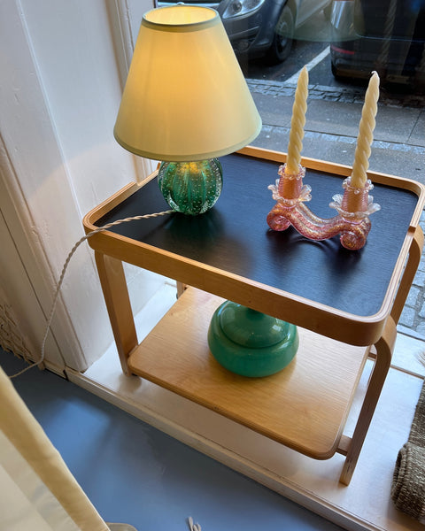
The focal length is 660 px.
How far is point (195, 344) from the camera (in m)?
1.605
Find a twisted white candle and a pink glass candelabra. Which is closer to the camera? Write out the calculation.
Twisted white candle: at (366, 134), depth: about 113.7 cm
Pink glass candelabra: at (318, 226), depth: about 128.0 cm
Compare the depths: 113.7 < 128.0
Closer: twisted white candle
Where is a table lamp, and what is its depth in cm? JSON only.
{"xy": [185, 103], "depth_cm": 114.8}
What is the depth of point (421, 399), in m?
1.587
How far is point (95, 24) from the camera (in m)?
1.393
